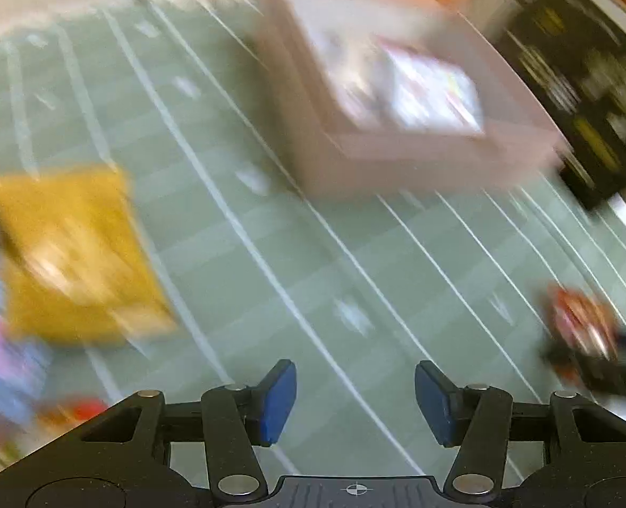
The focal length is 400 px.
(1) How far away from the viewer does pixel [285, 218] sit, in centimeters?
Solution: 23.1 cm
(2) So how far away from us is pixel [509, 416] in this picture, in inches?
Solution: 3.0 in
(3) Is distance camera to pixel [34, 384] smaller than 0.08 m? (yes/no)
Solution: No
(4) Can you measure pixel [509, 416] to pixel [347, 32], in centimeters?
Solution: 35.8 cm
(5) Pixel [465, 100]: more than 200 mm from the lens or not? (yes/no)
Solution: Yes
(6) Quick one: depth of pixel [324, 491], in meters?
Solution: 0.058 m
